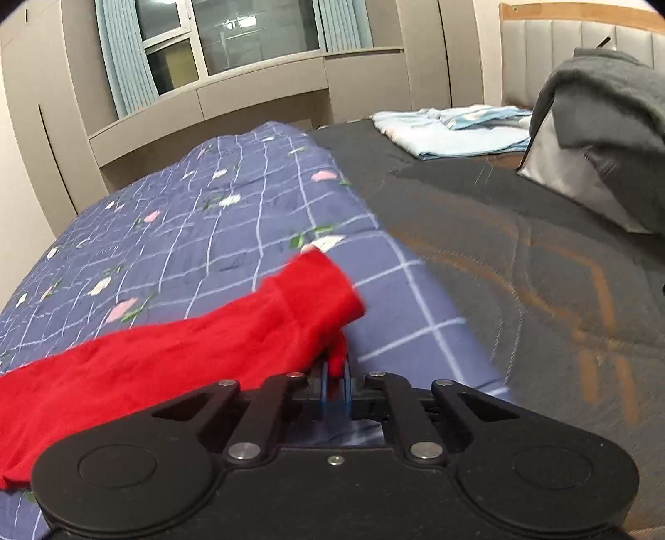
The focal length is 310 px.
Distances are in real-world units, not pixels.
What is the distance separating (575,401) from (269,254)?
310 millimetres

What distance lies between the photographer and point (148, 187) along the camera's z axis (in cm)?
82.2

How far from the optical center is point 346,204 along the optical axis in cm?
37.3

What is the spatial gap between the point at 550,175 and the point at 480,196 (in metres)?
0.145

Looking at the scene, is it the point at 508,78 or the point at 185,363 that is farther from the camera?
the point at 508,78

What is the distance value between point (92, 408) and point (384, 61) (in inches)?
70.90

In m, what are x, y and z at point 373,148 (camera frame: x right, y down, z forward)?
(0.088, -0.340, 0.718)

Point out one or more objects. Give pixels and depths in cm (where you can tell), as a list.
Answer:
- pants (308,299): 17.0 cm
- dark grey mattress cover (520,258): 30.0 cm
- grey garment (603,125)

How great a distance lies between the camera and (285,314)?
0.562ft

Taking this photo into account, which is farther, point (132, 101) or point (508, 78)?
point (132, 101)

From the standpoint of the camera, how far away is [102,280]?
38.7 centimetres

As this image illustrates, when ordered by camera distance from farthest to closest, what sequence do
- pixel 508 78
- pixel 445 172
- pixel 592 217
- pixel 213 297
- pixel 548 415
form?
pixel 508 78
pixel 445 172
pixel 592 217
pixel 213 297
pixel 548 415

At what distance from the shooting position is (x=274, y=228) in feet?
1.203

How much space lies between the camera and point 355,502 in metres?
0.043

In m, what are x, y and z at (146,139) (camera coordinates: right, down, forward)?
(-1.002, -0.769, 1.281)

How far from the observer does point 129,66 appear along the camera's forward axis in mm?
1265

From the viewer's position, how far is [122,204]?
30.07 inches

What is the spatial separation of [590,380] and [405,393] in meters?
0.195
